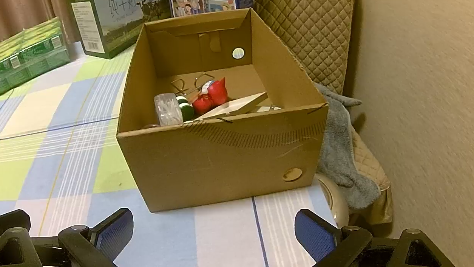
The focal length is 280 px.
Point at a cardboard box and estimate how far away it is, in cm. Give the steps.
Location: (234, 157)
Edges: (118, 123), (317, 90)
Apparent span = sqrt((317 - 118)^2 + (123 - 90)^2) = 202 px
True span ≈ 21.7 cm
Depth = focal length * true span / apparent span = 280 * 21.7 / 202 = 30.1 cm
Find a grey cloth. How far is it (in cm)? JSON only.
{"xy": [360, 191], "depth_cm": 67.0}
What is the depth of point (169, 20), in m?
0.495
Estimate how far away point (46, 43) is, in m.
0.632
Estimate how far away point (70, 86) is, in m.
0.611
